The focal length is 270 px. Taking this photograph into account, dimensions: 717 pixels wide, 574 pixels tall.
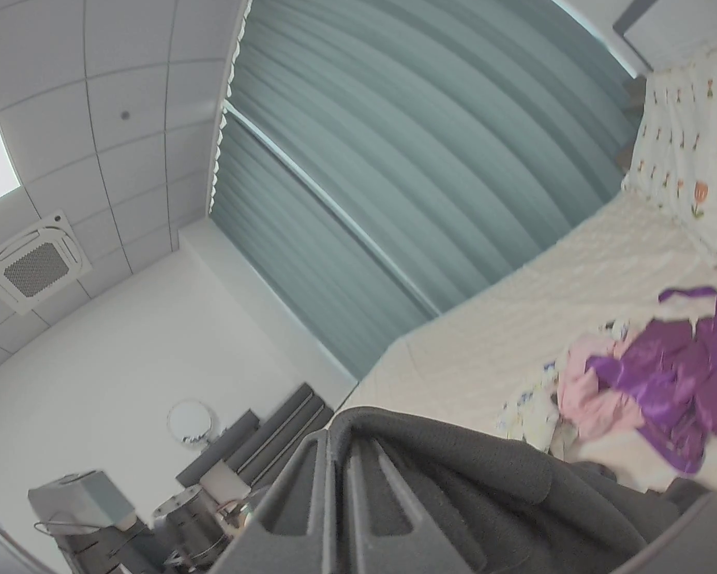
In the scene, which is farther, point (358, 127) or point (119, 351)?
point (119, 351)

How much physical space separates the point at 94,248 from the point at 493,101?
3.414 m

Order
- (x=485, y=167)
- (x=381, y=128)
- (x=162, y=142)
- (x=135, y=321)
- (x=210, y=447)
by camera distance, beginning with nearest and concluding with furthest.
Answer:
(x=485, y=167) → (x=381, y=128) → (x=162, y=142) → (x=210, y=447) → (x=135, y=321)

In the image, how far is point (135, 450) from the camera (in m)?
1.888

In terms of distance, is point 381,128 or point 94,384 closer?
point 381,128

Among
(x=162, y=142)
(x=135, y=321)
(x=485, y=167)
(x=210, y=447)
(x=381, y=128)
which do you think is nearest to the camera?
(x=485, y=167)

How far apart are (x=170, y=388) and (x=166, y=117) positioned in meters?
2.655

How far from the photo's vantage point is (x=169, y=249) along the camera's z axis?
298.0 cm

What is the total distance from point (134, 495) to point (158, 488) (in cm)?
28.1

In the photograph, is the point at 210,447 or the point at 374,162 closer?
the point at 374,162

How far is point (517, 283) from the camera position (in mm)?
1071

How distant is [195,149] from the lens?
2190 mm

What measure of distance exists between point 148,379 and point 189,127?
8.536 ft

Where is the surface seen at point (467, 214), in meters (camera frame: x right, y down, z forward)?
(0.646, -0.422, 1.506)

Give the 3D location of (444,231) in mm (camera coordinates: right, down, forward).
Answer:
(540, -348, 1645)

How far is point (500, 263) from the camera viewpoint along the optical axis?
1.536 m

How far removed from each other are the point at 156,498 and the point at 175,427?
782mm

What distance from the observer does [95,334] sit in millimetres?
2151

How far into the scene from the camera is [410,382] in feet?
3.743

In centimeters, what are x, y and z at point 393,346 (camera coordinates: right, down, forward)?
(24.5, 40.9, 183.0)

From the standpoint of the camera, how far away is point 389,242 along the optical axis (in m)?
1.909

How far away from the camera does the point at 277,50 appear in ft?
4.878

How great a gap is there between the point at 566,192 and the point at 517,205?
26.5 cm
